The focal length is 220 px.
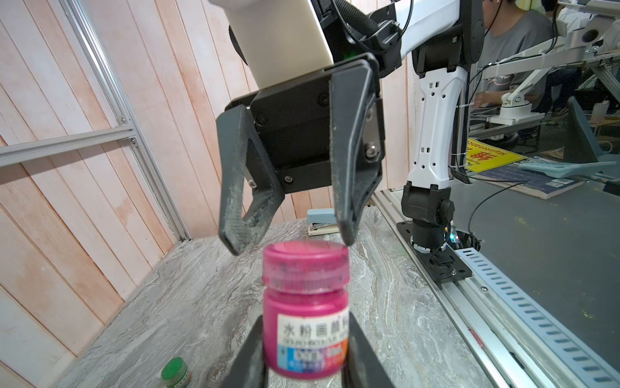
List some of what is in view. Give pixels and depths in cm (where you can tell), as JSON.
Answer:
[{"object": "magenta lid", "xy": [304, 265]}, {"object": "stapler", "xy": [322, 222]}, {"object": "small green-lidded jar", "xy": [175, 370], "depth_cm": 33.3}]

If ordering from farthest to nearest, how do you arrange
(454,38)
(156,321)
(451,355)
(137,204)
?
(137,204)
(156,321)
(454,38)
(451,355)

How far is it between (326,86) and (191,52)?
2.166ft

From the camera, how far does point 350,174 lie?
94mm

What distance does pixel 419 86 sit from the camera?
378 millimetres

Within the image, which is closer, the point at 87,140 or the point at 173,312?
the point at 173,312

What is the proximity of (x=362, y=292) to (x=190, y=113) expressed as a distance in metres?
0.66

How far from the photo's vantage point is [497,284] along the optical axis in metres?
0.38

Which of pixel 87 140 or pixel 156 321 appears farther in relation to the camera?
pixel 87 140

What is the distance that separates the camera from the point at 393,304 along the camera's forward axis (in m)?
0.39

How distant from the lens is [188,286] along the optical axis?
0.55 meters

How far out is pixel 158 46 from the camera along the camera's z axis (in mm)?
593

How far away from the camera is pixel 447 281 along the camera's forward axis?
39.7cm

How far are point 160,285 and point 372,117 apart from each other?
67.6cm

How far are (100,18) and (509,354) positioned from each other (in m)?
1.06

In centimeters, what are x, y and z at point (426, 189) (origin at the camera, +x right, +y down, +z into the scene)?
(23.2, -1.6, 41.3)

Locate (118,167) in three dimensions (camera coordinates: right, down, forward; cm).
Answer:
(-53.0, -8.4, 61.7)

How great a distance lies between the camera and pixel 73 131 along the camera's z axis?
20.41 inches
